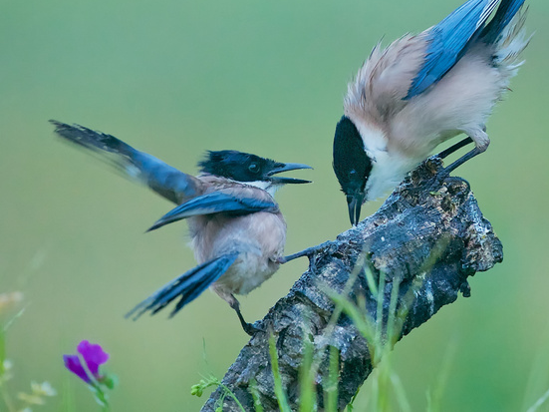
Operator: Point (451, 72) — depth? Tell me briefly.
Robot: Close to 0.850 metres.
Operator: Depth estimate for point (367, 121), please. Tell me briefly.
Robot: Looks like 0.838 metres.
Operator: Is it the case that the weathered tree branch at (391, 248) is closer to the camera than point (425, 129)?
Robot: Yes
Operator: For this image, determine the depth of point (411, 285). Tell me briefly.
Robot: Somewhere near 0.640 metres.
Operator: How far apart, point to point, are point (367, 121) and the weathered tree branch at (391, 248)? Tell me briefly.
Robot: Somewhere around 0.213 metres.
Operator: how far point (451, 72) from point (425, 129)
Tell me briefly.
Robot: Straight line: 0.056 metres.
